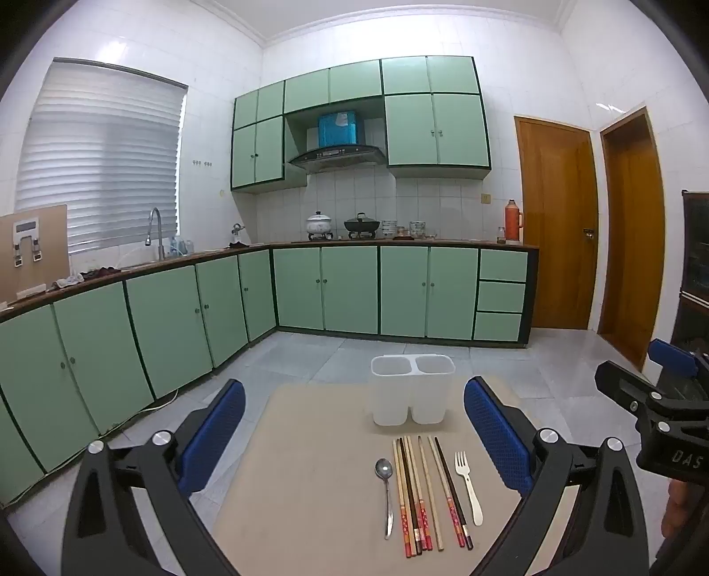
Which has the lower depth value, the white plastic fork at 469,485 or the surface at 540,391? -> The white plastic fork at 469,485.
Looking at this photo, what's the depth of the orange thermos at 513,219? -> That's 5.7 feet.
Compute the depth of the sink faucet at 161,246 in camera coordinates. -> Close to 5.0 feet.
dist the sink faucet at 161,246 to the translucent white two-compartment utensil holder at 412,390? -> Just about 6.2 feet.
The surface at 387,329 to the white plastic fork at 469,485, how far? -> Roughly 5.9 feet in a straight line.
